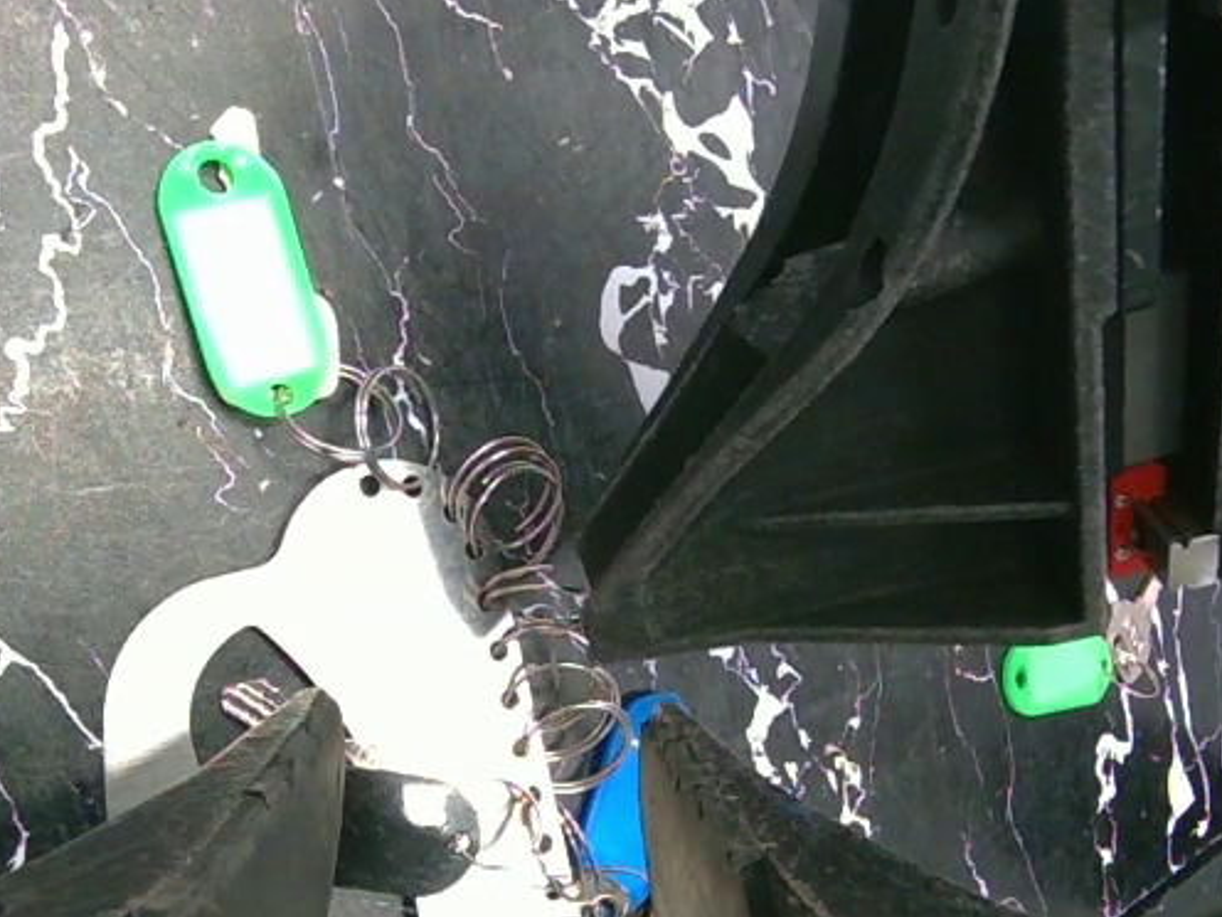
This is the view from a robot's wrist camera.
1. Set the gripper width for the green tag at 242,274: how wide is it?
Something like 2.2 centimetres.
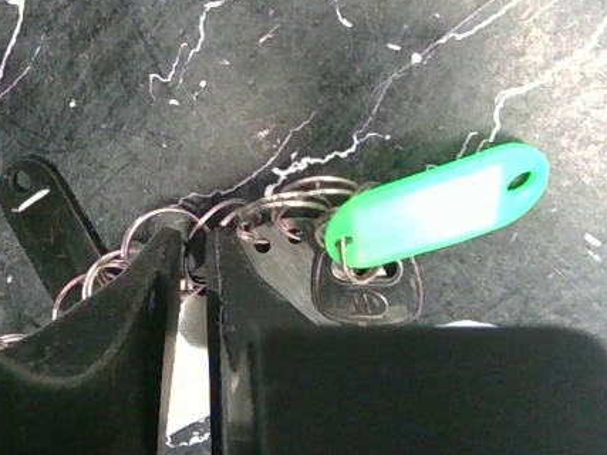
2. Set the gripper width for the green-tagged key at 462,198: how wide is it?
Something like 1.6 centimetres.
